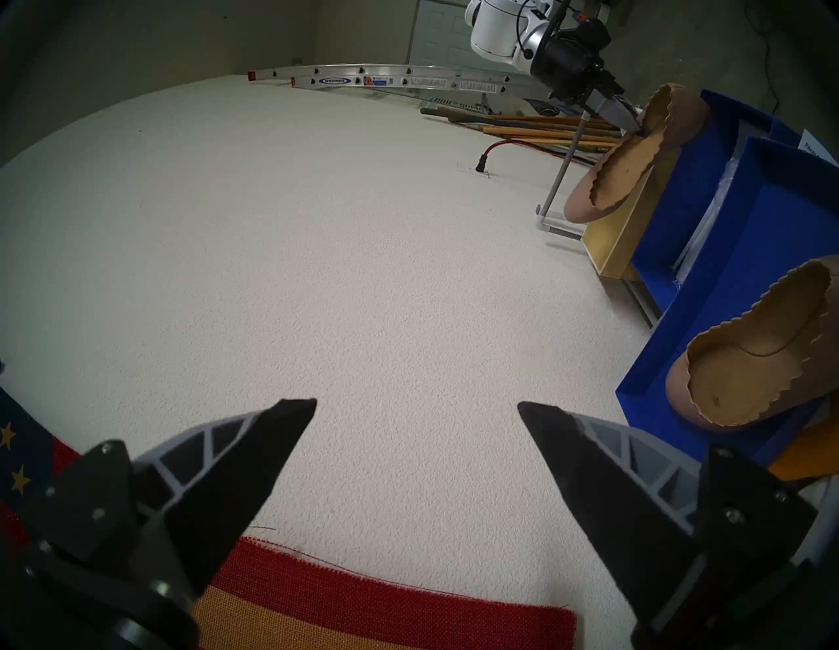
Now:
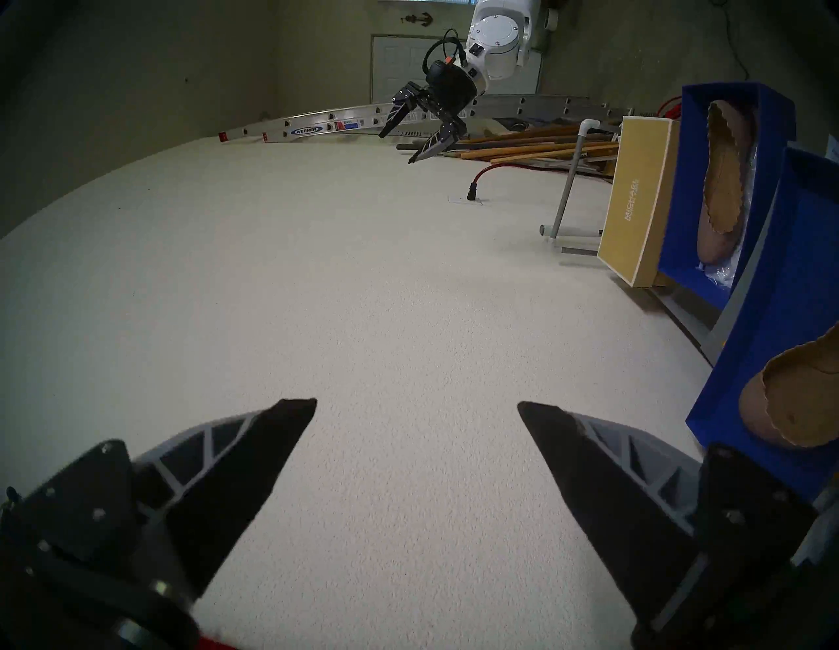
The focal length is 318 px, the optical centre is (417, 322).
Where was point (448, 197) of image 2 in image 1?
[458, 166]
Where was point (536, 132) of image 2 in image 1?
[563, 119]
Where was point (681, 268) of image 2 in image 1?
[649, 266]
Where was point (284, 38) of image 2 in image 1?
out of view
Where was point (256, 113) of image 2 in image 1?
[289, 57]
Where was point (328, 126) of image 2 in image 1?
[357, 80]
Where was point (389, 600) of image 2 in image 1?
[305, 484]
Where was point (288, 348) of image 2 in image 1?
[270, 272]
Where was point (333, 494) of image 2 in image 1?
[280, 393]
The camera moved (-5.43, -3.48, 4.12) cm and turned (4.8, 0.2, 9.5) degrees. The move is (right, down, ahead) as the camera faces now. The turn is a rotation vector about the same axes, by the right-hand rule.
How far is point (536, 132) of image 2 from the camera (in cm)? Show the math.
In image 1: (563, 119)
Lens distortion: too large to triangulate
Depth ≈ 179.7 cm
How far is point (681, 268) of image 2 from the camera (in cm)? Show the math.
In image 1: (649, 266)
Lens distortion: too large to triangulate
Depth ≈ 48.3 cm
